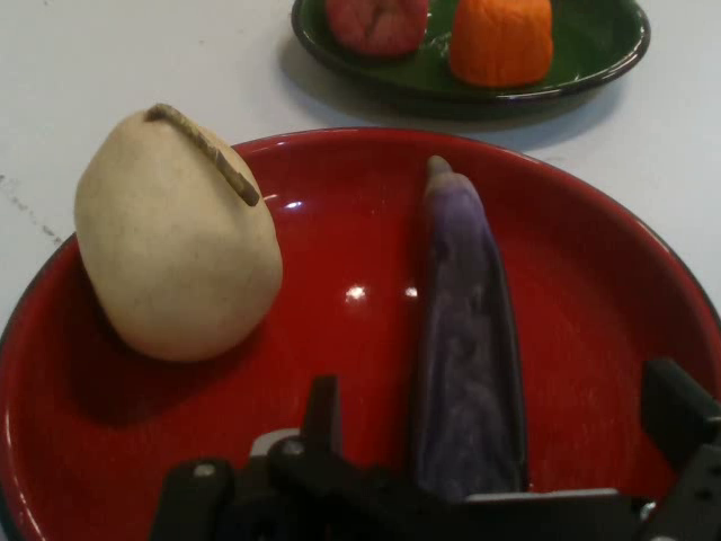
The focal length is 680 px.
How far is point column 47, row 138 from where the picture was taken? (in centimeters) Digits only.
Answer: 37.9
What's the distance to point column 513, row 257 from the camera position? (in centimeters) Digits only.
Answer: 30.0
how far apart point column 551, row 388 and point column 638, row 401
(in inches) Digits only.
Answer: 1.2
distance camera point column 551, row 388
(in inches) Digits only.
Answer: 10.0
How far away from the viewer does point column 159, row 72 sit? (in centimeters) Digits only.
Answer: 43.4
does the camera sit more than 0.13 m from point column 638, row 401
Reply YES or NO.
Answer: YES
